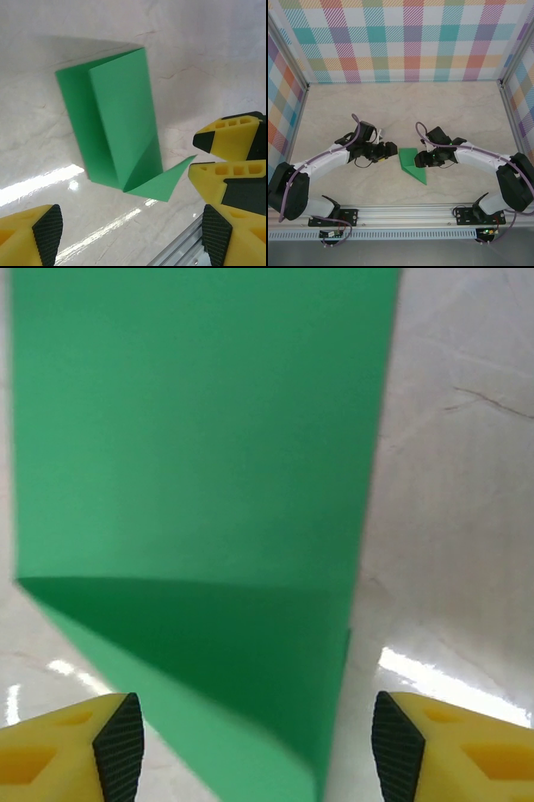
Between the surface at (310, 747) and the paper plane at pixel (195, 468), what's the distance?
93 mm.
What's the camera depth reading for the paper plane at pixel (195, 468)?
143 mm.
Please report the distance between the lens and the surface at (276, 583).
138 mm.
Which one's nearer, the surface at (398, 566) or the surface at (172, 565)?
The surface at (398, 566).
